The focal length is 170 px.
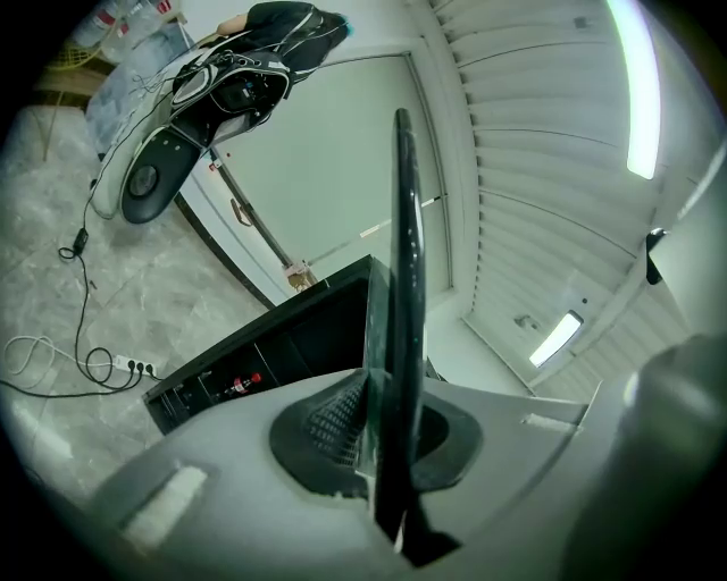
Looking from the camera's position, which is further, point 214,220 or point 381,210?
point 381,210

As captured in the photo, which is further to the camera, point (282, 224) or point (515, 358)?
point (515, 358)

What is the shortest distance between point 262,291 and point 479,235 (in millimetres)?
2850

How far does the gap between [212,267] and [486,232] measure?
3.113 m

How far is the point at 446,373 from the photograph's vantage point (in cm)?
286.2

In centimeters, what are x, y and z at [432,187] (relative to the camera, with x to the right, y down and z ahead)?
(81.6, -121.6, 185.9)

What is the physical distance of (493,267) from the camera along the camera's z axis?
7.191 feet

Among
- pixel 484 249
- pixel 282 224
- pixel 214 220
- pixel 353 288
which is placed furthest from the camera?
pixel 484 249

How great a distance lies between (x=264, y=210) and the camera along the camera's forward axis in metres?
1.439

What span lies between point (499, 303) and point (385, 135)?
9.416ft

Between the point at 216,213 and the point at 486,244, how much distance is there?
3.116m

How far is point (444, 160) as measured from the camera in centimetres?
164.3

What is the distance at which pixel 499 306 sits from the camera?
243.8cm

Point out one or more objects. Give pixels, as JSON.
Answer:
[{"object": "shelf", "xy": [324, 329]}]

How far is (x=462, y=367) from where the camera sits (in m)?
2.828

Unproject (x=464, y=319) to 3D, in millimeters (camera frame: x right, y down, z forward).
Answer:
(2100, 700, 3346)

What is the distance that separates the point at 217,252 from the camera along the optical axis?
49.09 inches

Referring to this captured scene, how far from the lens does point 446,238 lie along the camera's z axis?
2.370 m
